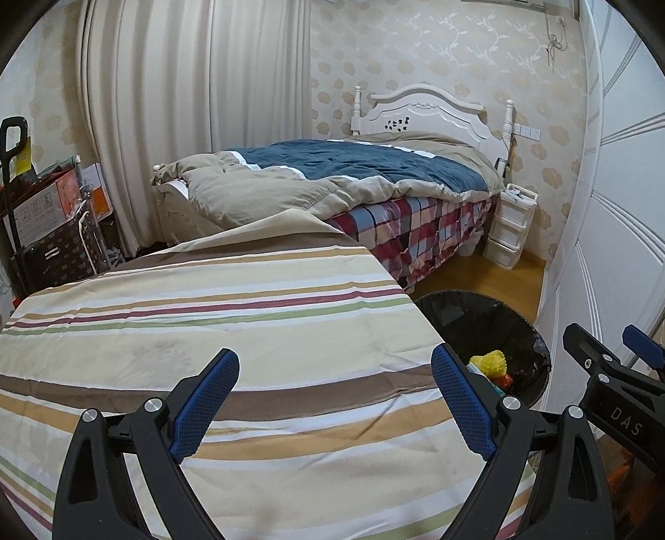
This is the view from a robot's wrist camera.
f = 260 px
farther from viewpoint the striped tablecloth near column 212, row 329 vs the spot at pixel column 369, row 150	The spot at pixel column 369, row 150
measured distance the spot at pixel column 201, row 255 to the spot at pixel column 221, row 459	12.8 inches
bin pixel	column 518, row 329
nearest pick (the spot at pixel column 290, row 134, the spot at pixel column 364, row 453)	The spot at pixel column 364, row 453
